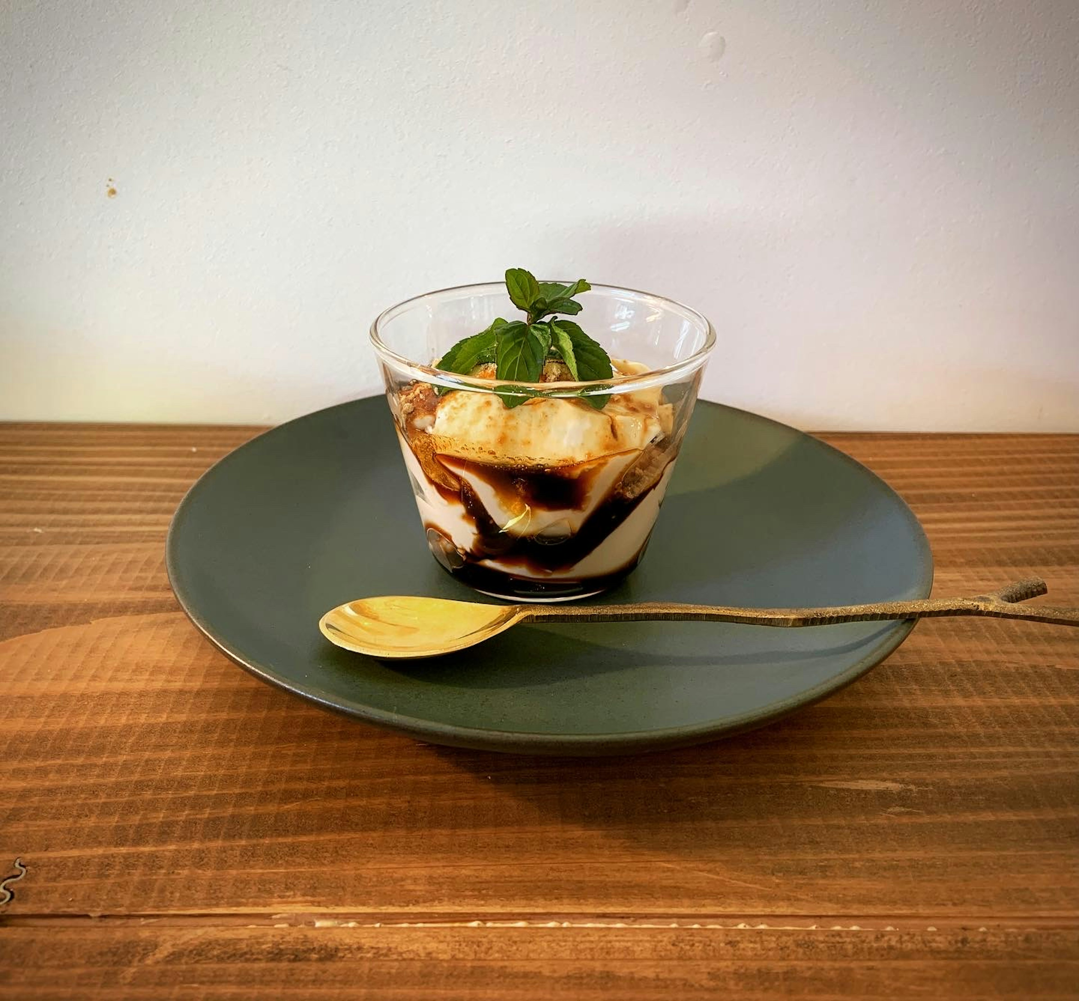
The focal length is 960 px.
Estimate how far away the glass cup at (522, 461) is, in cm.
25.5
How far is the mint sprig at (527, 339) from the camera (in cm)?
26.1
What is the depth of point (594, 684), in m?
0.266
